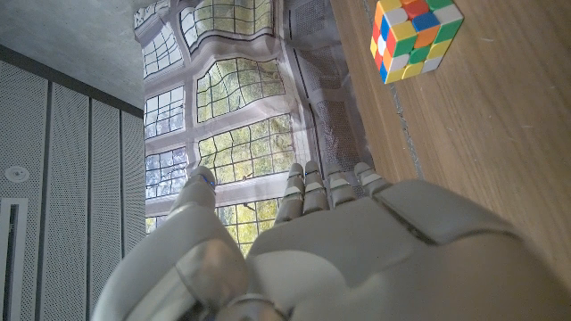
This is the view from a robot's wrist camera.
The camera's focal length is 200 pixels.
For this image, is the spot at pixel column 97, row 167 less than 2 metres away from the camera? Yes.
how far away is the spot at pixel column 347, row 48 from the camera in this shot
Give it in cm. Around 59.7 centimetres.
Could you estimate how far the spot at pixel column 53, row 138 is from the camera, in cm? Its depth is about 109.8 centimetres.
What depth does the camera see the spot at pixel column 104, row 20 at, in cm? It's roughly 97.7 centimetres from the lens.
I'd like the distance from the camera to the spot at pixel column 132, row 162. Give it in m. 1.501 metres.
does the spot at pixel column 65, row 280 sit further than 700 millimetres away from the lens Yes.
